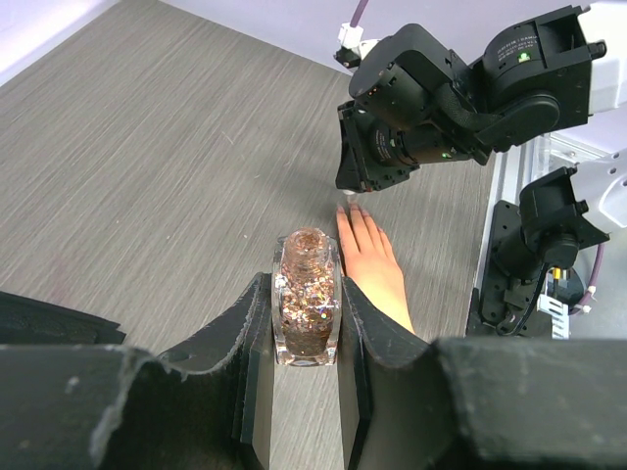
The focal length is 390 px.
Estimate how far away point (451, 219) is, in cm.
54.0
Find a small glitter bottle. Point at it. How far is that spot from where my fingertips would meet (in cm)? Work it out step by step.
Where the fingertips would meet: at (305, 284), depth ≈ 14.9 cm
Small glitter bottle: at (308, 268), depth ≈ 11.1 cm
Forward = object depth − fingertip depth = 11.1 − 14.9 = -3.8 cm
Right of the fingertips ≈ 0.2 cm
Down from the fingertips ≈ -0.9 cm
Straight-line distance = √(forward² + right² + down²) = √((-3.8)² + 0.2² + (-0.9)²) = 3.9 cm
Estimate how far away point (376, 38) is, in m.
0.636
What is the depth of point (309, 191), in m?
0.525
